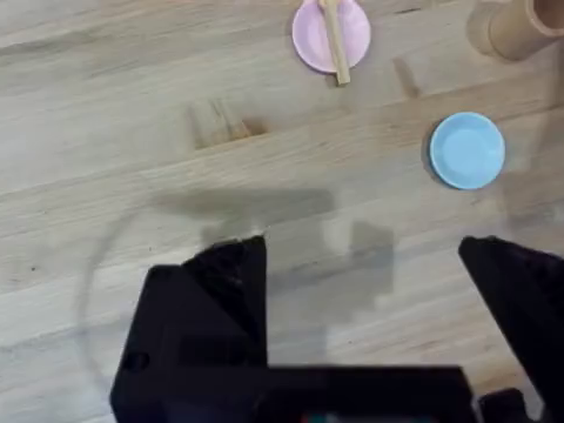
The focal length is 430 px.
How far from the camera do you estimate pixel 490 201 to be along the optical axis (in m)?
0.457

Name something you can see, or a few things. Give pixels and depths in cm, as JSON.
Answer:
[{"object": "fork", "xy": [337, 44], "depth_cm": 43.2}, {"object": "pink plate", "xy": [313, 34], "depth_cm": 43.4}]

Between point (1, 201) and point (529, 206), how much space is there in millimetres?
529

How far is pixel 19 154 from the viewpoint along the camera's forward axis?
0.397 metres

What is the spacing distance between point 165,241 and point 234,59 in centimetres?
19.3

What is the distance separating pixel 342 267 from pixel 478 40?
0.279 metres

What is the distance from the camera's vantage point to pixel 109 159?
0.408 m

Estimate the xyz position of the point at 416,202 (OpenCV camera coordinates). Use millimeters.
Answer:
(138, -9, 446)

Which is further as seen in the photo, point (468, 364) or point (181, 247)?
point (468, 364)

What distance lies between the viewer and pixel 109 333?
1.319 feet

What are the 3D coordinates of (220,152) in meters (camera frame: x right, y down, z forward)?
(-0.061, -0.059, 0.422)

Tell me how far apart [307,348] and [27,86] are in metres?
0.371

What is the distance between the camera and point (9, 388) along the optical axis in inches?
15.28

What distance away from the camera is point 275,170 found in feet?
1.405

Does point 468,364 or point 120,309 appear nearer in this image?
point 120,309

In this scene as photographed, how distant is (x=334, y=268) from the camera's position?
1.420 feet

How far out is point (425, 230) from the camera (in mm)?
447
